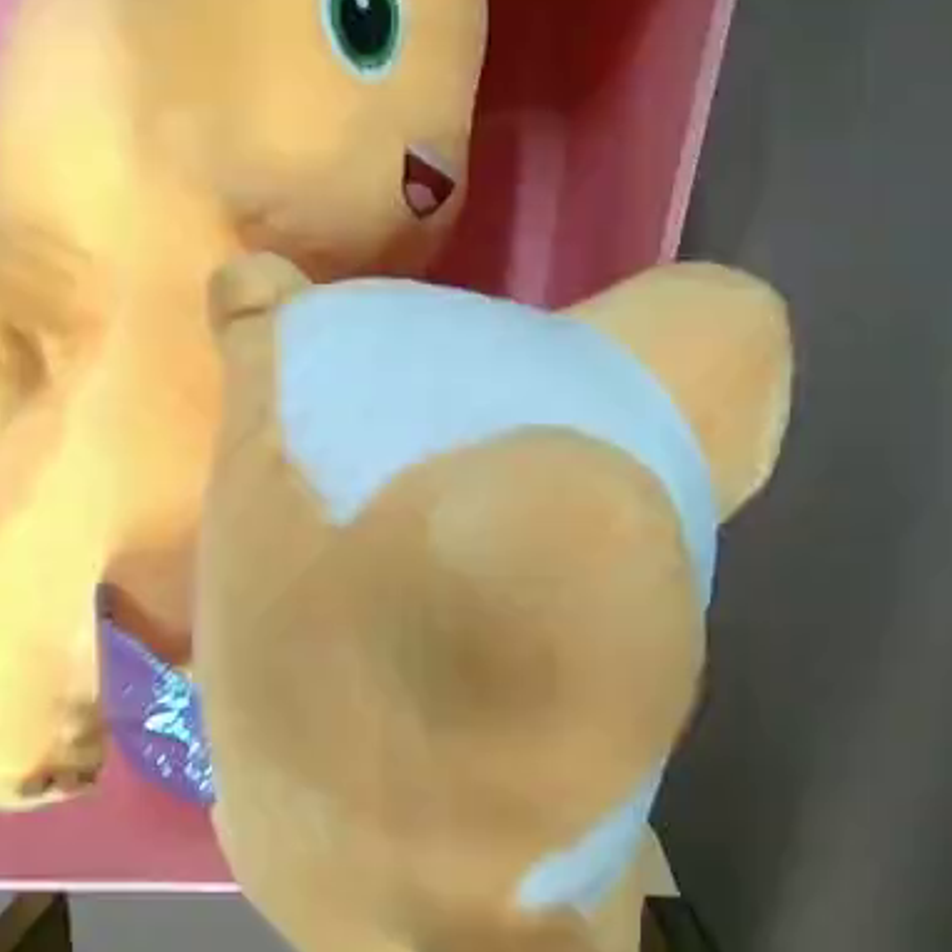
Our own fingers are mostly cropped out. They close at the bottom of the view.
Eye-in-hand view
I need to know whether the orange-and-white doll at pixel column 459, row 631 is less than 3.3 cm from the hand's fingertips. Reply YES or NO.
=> NO
